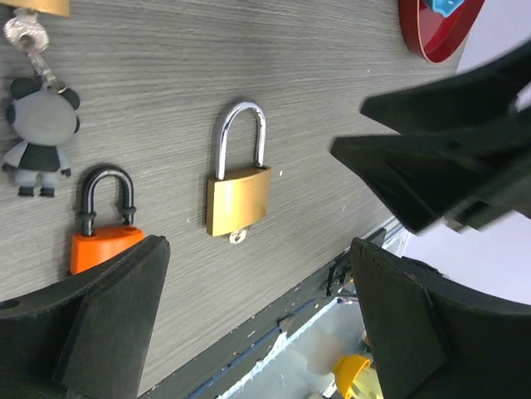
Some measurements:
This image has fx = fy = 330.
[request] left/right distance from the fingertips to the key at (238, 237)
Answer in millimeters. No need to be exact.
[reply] 23 millimetres to the left, approximately.
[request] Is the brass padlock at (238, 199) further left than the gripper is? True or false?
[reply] True
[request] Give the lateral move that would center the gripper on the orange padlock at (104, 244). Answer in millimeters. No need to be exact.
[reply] Best guess: 95 millimetres to the left.
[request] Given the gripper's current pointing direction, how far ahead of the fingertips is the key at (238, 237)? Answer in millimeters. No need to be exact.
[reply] 95 millimetres more.
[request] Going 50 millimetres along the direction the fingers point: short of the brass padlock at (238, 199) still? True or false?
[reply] True
